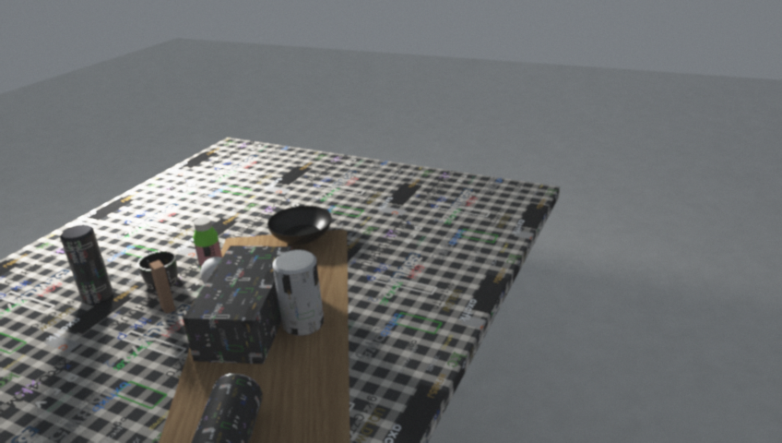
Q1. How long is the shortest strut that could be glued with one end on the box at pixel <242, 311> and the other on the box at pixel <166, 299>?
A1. 8 centimetres

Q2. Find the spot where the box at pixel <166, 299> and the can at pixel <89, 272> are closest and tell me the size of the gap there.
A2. 11 centimetres

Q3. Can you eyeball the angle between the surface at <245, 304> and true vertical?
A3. 90 degrees

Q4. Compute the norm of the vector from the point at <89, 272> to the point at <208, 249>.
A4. 20 centimetres

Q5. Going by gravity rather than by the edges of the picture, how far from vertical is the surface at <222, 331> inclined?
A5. 0 degrees

